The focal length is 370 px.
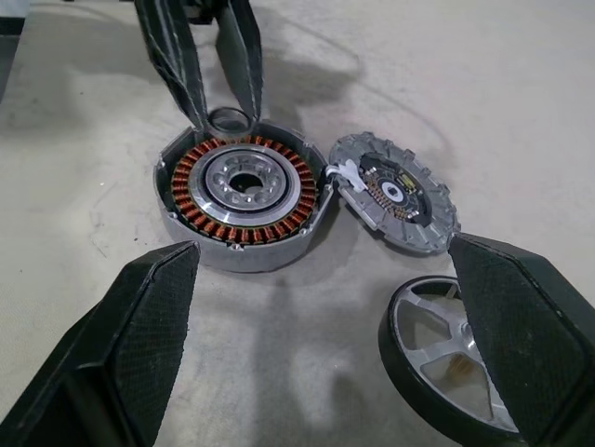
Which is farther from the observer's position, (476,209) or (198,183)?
(476,209)

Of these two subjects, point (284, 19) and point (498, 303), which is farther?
point (284, 19)

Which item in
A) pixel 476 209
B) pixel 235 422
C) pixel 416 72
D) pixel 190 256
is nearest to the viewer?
pixel 190 256

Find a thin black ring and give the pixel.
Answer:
[231,117]

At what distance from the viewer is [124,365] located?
0.06m

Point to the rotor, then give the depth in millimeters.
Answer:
(445,368), 177 millimeters

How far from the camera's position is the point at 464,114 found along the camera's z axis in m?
0.32

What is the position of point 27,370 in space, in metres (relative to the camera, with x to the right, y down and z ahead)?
(-0.111, 0.061, 0.151)

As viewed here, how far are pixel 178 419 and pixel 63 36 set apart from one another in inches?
11.83

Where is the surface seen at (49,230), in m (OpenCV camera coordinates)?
(-0.127, 0.003, 0.189)

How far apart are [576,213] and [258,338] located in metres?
0.25

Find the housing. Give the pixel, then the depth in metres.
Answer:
[244,192], 0.197 metres

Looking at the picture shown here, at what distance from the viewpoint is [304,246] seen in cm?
19.3

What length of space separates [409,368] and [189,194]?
0.434ft

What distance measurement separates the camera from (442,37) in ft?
1.30

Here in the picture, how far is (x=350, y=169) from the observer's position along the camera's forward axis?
21.1cm

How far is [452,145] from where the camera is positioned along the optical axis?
288 mm

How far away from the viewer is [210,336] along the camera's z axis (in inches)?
6.73

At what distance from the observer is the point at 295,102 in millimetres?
287

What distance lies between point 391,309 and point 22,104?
26.2 centimetres
